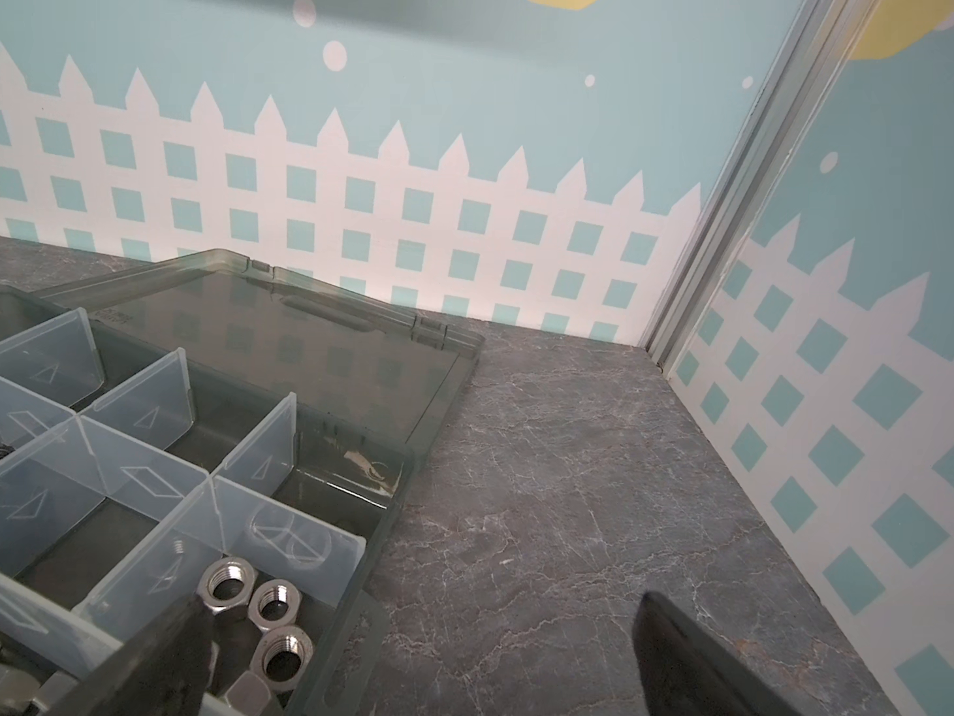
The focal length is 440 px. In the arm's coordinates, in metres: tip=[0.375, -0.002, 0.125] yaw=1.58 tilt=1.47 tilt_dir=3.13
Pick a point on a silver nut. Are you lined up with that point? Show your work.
Silver nut: pixel (272, 592)
Where the gripper would land if it went straight down: below the picture
Error right in the picture: about -0.050 m
Error up in the picture: about 0.066 m
Picture right, in the arm's axes = (cos(yaw), sin(yaw)) = (cos(1.58), sin(1.58)) = (-0.009, 1.000)
Picture up, in the arm's axes = (-sin(yaw), cos(yaw)) = (-1.000, -0.009)
Move = error right * picture right + error up * picture up = -0.050 * (-0.009, 1.000) + 0.066 * (-1.000, -0.009) = (-0.066, -0.051) m
New position = tip + move = (0.375, -0.002) + (-0.066, -0.051) = (0.309, -0.053) m
Distance to move = sqrt((-0.066)^2 + (-0.051)^2) = 0.083 m
Lined up (within 0.02 m)? 0.083 >= 0.02, so no
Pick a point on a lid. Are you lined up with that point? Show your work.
Lid: pixel (377, 363)
Where the gripper would land if it went straight down: below the picture
Error right in the picture: about -0.017 m
Error up in the picture: about 0.265 m
Picture right, in the arm's axes = (cos(yaw), sin(yaw)) = (cos(1.58), sin(1.58)) = (-0.009, 1.000)
Picture up, in the arm's axes = (-sin(yaw), cos(yaw)) = (-1.000, -0.009)
Move = error right * picture right + error up * picture up = -0.017 * (-0.009, 1.000) + 0.265 * (-1.000, -0.009) = (-0.265, -0.019) m
New position = tip + move = (0.375, -0.002) + (-0.265, -0.019) = (0.110, -0.021) m
Distance to move = sqrt((-0.265)^2 + (-0.019)^2) = 0.266 m
Lined up (within 0.02 m)? 0.266 >= 0.02, so no
